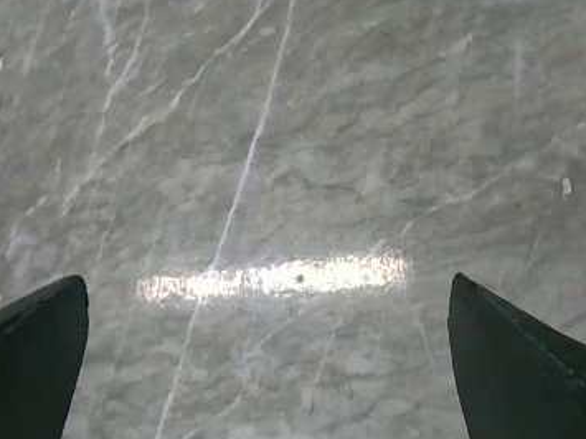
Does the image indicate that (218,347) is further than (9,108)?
No

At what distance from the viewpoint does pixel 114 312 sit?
362 mm

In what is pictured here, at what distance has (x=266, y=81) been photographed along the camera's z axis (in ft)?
1.142

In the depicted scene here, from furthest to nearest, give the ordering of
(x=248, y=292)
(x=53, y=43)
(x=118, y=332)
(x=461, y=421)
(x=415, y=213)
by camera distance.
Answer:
1. (x=53, y=43)
2. (x=118, y=332)
3. (x=248, y=292)
4. (x=415, y=213)
5. (x=461, y=421)

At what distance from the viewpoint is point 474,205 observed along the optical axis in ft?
0.965

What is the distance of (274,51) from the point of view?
0.350 meters

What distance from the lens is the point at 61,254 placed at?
1.261ft

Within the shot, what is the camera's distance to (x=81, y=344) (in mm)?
146

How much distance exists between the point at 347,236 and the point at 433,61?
9.4 centimetres

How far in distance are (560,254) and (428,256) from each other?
56mm

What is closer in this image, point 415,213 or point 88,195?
point 415,213

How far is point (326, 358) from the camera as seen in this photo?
310 millimetres

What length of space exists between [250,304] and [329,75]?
0.408 feet

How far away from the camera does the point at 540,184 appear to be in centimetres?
28.4

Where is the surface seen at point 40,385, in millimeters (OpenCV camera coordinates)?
(-48, 31, 122)

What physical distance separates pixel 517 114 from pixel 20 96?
1.013 feet

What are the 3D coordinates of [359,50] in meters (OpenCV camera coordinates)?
(0.033, -0.086, 0.330)

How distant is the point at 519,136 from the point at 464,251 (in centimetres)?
5.7

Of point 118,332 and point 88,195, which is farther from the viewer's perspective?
point 88,195

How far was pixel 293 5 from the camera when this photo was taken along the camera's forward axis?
0.350 m

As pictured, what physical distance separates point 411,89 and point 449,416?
0.152 metres

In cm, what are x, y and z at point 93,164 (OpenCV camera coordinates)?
(-11.9, -3.3, 38.7)

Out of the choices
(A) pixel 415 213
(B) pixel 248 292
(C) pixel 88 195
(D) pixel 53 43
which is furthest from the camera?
(D) pixel 53 43
